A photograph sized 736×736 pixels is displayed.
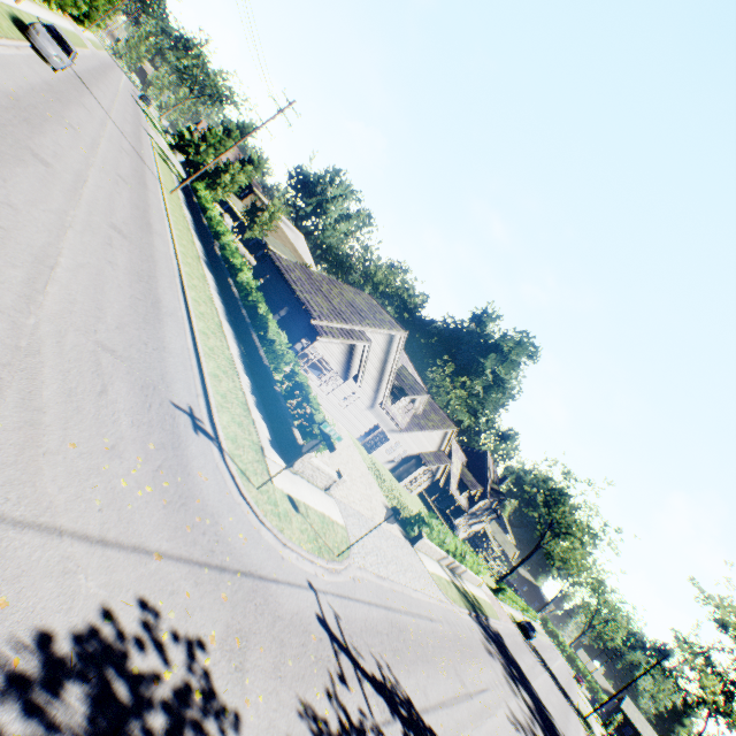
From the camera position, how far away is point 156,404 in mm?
8117

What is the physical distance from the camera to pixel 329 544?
1109cm

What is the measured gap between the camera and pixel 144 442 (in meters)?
6.88

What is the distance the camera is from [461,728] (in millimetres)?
11008

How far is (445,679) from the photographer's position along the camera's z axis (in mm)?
12492

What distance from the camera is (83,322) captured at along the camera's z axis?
7.69 meters

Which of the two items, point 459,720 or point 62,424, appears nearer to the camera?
point 62,424

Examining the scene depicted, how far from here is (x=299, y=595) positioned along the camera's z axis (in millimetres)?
8070

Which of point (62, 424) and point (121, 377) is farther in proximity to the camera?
point (121, 377)

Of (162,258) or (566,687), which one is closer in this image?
(162,258)

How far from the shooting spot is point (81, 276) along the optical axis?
8828mm

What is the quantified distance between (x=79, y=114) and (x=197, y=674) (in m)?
26.6

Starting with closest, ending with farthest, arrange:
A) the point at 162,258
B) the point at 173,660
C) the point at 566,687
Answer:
the point at 173,660, the point at 162,258, the point at 566,687

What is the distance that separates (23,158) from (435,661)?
66.0 ft

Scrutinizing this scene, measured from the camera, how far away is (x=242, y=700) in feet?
16.8

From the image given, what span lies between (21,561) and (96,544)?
889 millimetres

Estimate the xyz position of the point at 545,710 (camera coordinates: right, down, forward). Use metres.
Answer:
(12.12, 23.34, 25.11)

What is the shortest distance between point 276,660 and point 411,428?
2707 centimetres

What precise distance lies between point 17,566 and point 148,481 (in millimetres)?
2478

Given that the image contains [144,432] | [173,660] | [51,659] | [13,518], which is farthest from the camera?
[144,432]

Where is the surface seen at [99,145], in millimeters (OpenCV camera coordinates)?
(-13864, -11489, 19000)

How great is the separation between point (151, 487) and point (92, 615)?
2.33 meters

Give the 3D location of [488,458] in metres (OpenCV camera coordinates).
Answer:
(17.97, 13.50, 55.03)
